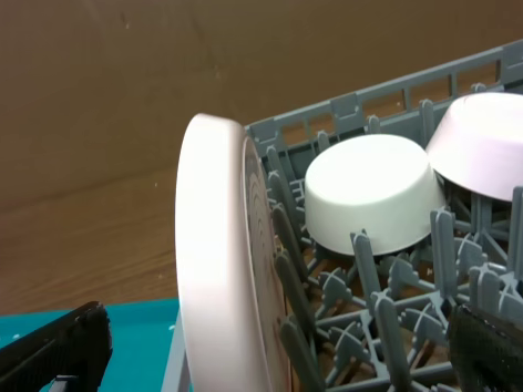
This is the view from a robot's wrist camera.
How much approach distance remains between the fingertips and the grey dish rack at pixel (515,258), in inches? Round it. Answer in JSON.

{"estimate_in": 5}

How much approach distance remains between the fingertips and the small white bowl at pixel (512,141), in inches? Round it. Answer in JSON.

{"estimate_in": 7}

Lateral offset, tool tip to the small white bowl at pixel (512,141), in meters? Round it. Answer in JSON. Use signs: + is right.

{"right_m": 0.16}

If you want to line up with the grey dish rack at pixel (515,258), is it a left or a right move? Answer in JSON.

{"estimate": "right"}

